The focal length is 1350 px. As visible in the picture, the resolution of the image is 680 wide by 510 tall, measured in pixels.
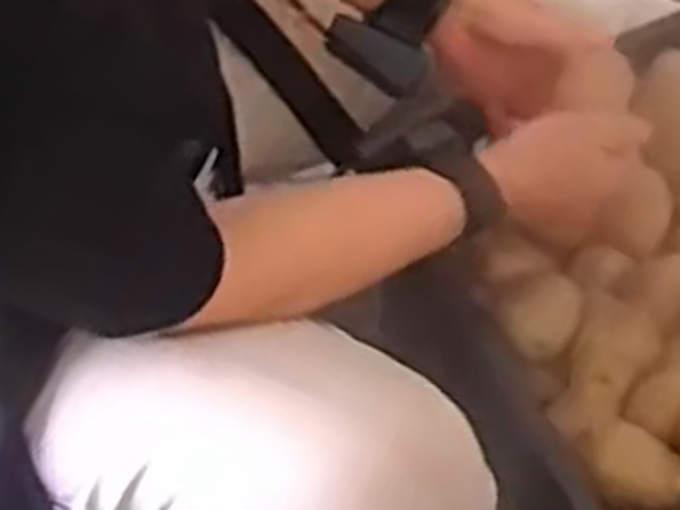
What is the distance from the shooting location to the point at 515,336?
0.87m

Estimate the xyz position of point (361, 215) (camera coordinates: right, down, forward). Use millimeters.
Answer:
(11, -22, 746)

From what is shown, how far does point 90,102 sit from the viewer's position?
0.71 m

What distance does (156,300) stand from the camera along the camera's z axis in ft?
2.65

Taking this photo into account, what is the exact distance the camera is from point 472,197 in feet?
2.67

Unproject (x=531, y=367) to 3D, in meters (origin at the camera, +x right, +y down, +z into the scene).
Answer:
(0.122, 0.071, 0.870)

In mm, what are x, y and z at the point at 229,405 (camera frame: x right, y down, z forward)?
(-56, 76, 687)

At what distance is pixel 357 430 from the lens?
2.105 feet

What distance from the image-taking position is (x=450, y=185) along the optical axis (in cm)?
79.4

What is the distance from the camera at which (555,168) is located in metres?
0.85

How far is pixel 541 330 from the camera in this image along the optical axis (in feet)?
2.84

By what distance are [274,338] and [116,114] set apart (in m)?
0.15

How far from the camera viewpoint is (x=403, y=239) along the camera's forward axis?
30.34 inches
